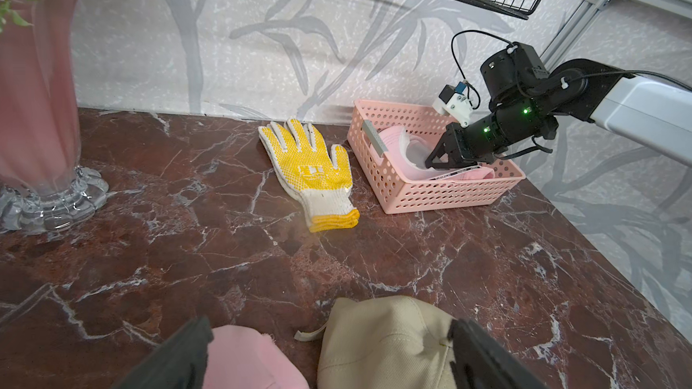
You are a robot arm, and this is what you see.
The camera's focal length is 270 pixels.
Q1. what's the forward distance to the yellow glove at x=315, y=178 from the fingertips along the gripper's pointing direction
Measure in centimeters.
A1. 32.8 cm

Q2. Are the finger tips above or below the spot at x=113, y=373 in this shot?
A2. above

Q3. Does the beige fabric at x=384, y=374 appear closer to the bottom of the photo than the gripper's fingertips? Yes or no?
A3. yes

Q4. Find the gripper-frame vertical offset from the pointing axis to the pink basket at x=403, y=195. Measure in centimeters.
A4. down by 11.5 cm

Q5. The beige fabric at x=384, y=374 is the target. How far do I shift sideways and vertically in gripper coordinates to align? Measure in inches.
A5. right by 1.6 in, down by 4.9 in

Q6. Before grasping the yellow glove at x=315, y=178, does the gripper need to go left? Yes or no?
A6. yes

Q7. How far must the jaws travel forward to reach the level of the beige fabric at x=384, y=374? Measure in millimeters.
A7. 56 mm

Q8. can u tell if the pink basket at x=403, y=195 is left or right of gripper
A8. right

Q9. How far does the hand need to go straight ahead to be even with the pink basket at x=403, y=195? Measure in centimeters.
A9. 29.5 cm

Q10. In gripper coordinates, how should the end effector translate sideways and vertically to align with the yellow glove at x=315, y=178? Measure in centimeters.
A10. left by 2.1 cm, down by 10.5 cm

